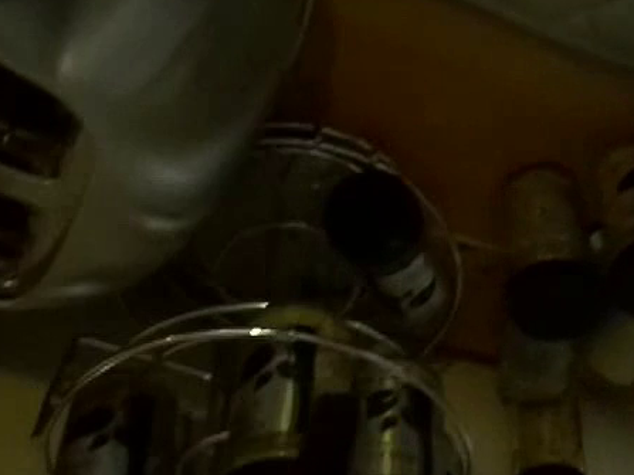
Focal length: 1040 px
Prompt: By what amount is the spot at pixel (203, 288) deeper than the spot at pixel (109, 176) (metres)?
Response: 0.234 m

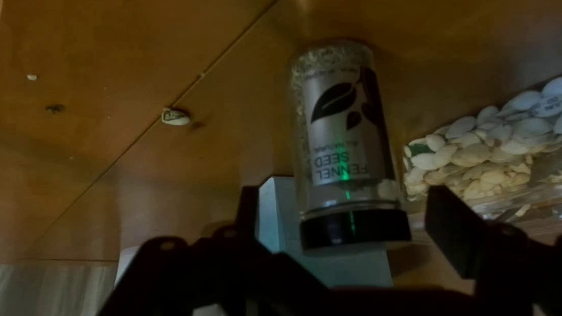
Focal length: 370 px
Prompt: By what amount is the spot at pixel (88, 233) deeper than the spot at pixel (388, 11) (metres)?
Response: 0.381 m

